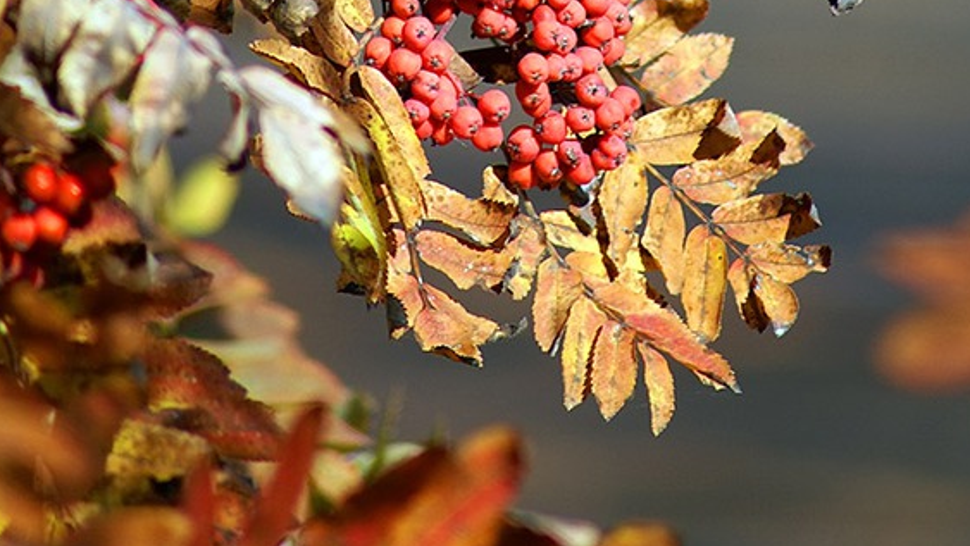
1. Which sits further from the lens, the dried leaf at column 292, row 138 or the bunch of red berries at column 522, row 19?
the bunch of red berries
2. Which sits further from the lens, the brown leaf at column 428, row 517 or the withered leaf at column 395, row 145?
the withered leaf
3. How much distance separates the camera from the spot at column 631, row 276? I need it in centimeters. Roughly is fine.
78 cm
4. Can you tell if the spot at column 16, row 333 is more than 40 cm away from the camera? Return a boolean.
true
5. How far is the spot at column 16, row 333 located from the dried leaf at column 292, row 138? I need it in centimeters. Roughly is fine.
11 cm
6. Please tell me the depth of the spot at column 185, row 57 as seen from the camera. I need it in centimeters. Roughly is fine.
62 cm
